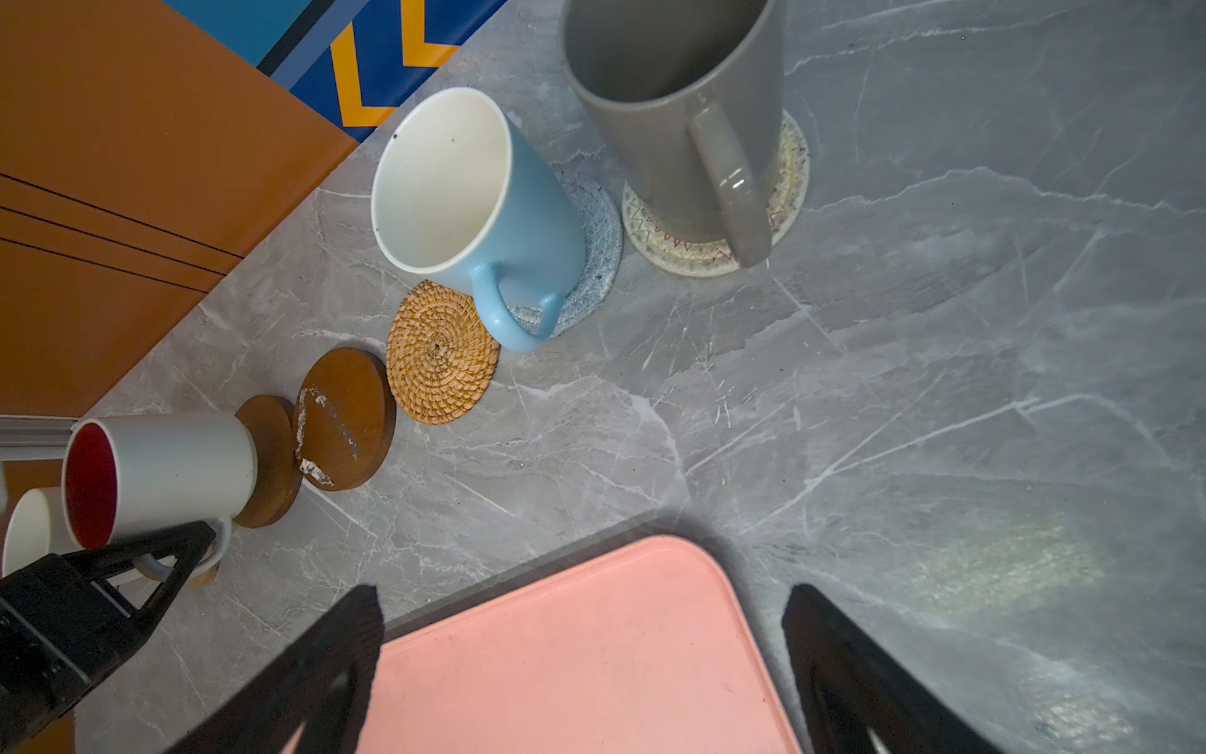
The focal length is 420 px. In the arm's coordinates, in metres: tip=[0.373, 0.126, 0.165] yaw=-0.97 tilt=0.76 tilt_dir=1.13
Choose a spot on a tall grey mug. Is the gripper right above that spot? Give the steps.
Tall grey mug: pixel (679, 98)
Going straight down, the gripper lands at: (705, 509)
Error right in the picture ≈ 0.020 m (measured parallel to the ground, though from here the point appears left of the landing spot)
Error up in the picture ≈ 0.138 m
Picture right, in the arm's axes = (cos(yaw), sin(yaw)) = (cos(-0.97), sin(-0.97)) = (0.565, -0.825)
Picture up, in the arm's axes = (-sin(yaw), cos(yaw)) = (0.825, 0.565)
Move = error right * picture right + error up * picture up = 0.020 * (0.565, -0.825) + 0.138 * (0.825, 0.565) = (0.125, 0.061) m
Goal = tip + move = (0.373, 0.126) + (0.125, 0.061) = (0.498, 0.187) m
Length of the move = sqrt(0.125^2 + 0.061^2) = 0.139 m
Lined up (within 0.02 m)? 0.139 >= 0.02, so no
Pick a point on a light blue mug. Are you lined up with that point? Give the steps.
Light blue mug: pixel (497, 215)
Going straight down, the gripper lands at: (705, 509)
Error right in the picture ≈ -0.060 m
Error up in the picture ≈ 0.121 m
Picture right, in the arm's axes = (cos(yaw), sin(yaw)) = (cos(-0.97), sin(-0.97)) = (0.565, -0.825)
Picture up, in the arm's axes = (-sin(yaw), cos(yaw)) = (0.825, 0.565)
Move = error right * picture right + error up * picture up = -0.060 * (0.565, -0.825) + 0.121 * (0.825, 0.565) = (0.066, 0.118) m
Goal = tip + move = (0.373, 0.126) + (0.066, 0.118) = (0.439, 0.244) m
Length of the move = sqrt(0.066^2 + 0.118^2) = 0.135 m
Lined up (within 0.02 m)? 0.135 >= 0.02, so no
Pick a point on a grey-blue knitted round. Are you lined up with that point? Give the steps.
Grey-blue knitted round: pixel (600, 240)
Going straight down, the gripper lands at: (705, 509)
Error right in the picture ≈ -0.057 m
Error up in the picture ≈ 0.154 m
Picture right, in the arm's axes = (cos(yaw), sin(yaw)) = (cos(-0.97), sin(-0.97)) = (0.565, -0.825)
Picture up, in the arm's axes = (-sin(yaw), cos(yaw)) = (0.825, 0.565)
Move = error right * picture right + error up * picture up = -0.057 * (0.565, -0.825) + 0.154 * (0.825, 0.565) = (0.095, 0.134) m
Goal = tip + move = (0.373, 0.126) + (0.095, 0.134) = (0.468, 0.260) m
Length of the move = sqrt(0.095^2 + 0.134^2) = 0.164 m
Lined up (within 0.02 m)? 0.164 >= 0.02, so no
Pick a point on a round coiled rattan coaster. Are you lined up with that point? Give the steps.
Round coiled rattan coaster: pixel (440, 352)
Going straight down, the gripper lands at: (705, 509)
Error right in the picture ≈ -0.188 m
Error up in the picture ≈ 0.096 m
Picture right, in the arm's axes = (cos(yaw), sin(yaw)) = (cos(-0.97), sin(-0.97)) = (0.565, -0.825)
Picture up, in the arm's axes = (-sin(yaw), cos(yaw)) = (0.825, 0.565)
Move = error right * picture right + error up * picture up = -0.188 * (0.565, -0.825) + 0.096 * (0.825, 0.565) = (-0.027, 0.209) m
Goal = tip + move = (0.373, 0.126) + (-0.027, 0.209) = (0.346, 0.335) m
Length of the move = sqrt((-0.027)^2 + 0.209^2) = 0.211 m
Lined up (within 0.02 m)? 0.211 >= 0.02, so no
